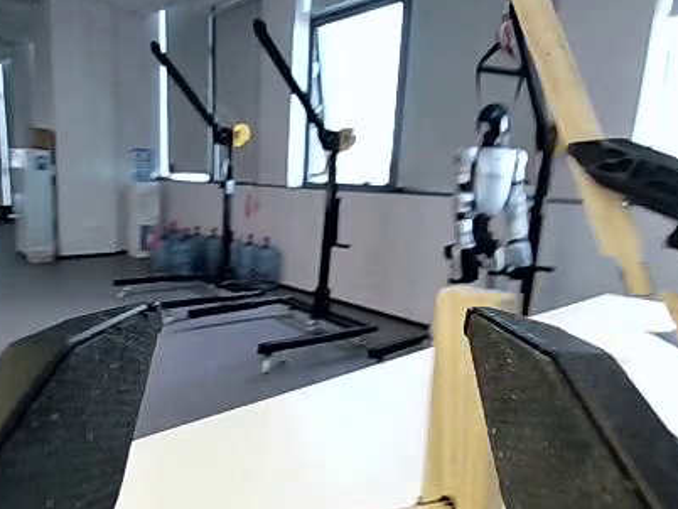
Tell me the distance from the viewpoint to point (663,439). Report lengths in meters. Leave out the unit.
0.058
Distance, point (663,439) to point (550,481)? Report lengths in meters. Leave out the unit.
0.016
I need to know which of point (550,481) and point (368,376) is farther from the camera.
point (368,376)
